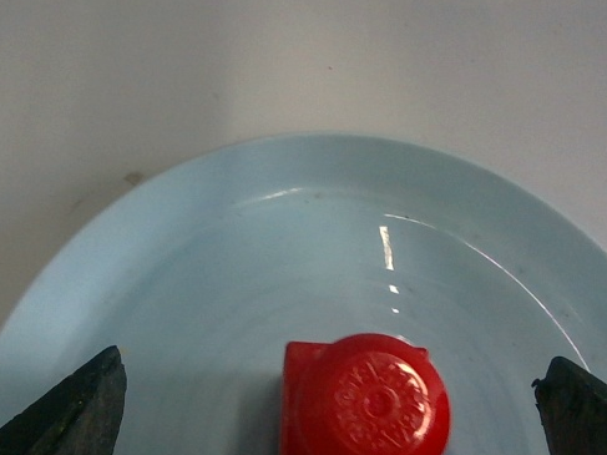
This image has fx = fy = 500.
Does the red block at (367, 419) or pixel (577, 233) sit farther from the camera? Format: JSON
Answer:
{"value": "pixel (577, 233)"}
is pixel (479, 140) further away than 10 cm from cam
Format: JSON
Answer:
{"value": true}
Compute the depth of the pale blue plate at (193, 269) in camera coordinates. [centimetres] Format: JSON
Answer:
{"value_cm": 14.8}
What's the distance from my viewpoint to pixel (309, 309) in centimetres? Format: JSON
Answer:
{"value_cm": 14.5}
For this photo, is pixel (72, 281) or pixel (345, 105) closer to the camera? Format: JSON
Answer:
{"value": "pixel (72, 281)"}
